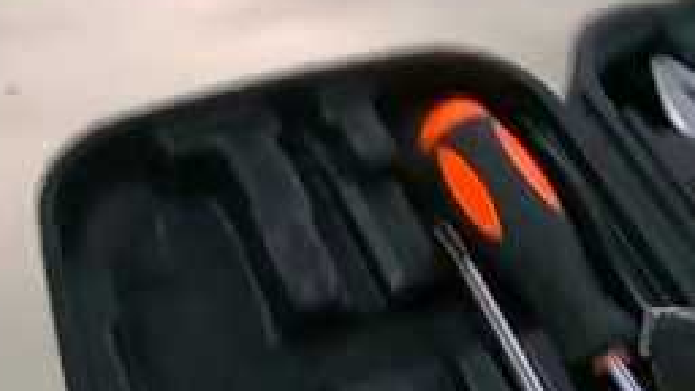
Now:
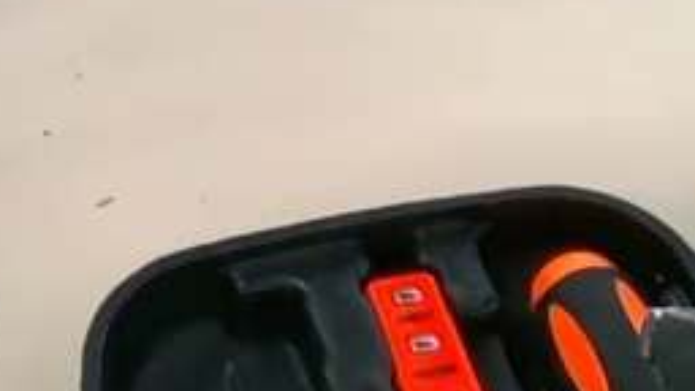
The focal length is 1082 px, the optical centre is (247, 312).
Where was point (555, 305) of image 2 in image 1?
[444, 148]
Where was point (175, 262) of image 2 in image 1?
[110, 131]
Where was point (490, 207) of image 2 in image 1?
[380, 65]
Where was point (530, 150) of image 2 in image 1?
[402, 21]
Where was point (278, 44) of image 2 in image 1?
out of view
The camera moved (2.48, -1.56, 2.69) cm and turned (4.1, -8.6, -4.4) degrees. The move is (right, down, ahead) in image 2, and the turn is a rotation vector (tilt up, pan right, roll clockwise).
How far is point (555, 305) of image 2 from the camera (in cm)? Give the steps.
Same point in image 1: (444, 148)
Lens distortion: small
Without the rotation = (444, 148) rotated by (-4.1, 8.6, 4.4) degrees = (625, 244)
Parallax in x = 625 - 555 = 70 px
Pixels from centre = 625 - 247 = 378 px
Depth = (focal length × move right - pixels from centre × move ahead) / parallax = (1082 × 2.48 - 378 × 2.69) / 70 = (2683.36 - 1016.82) / 70 = 1666.54 / 70 = 23.8 cm
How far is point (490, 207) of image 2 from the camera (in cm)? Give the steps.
Same point in image 1: (380, 65)
Lens distortion: small
Without the rotation = (380, 65) rotated by (-4.1, 8.6, 4.4) degrees = (562, 156)
Parallax in x = 562 - 490 = 72 px
Pixels from centre = 562 - 247 = 315 px
Depth = (focal length × move right - pixels from centre × move ahead) / parallax = (1082 × 2.48 - 315 × 2.69) / 72 = (2683.36 - 847.35) / 72 = 1836.01 / 72 = 25.5 cm
